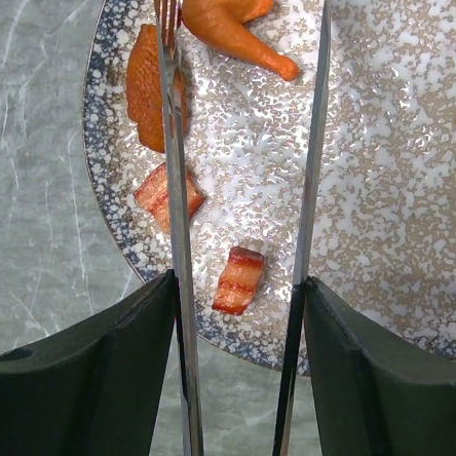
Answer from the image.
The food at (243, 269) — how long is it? roughly 0.036 metres
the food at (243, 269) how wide roughly 0.020 metres
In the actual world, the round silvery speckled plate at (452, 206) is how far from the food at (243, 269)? roughly 0.110 metres
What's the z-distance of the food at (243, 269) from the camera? roughly 0.215 metres
